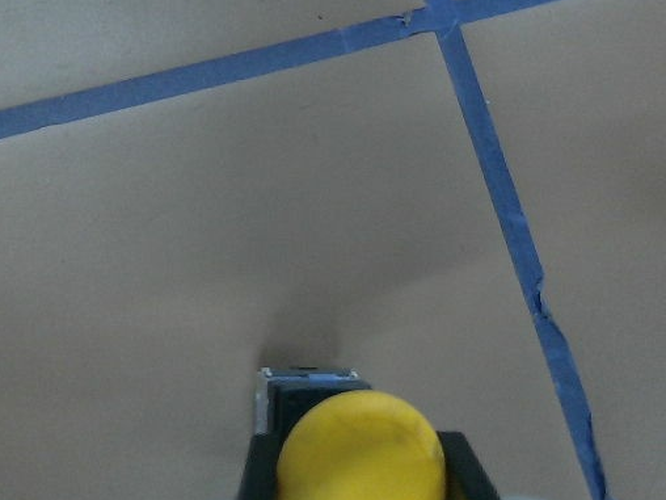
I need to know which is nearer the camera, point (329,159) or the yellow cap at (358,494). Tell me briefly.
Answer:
The yellow cap at (358,494) is nearer.
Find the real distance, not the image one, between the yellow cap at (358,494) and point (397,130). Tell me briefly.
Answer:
My estimate is 13.5 centimetres.
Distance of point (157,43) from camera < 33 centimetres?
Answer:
yes
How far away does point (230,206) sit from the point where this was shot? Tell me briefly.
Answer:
21.5 centimetres or so.
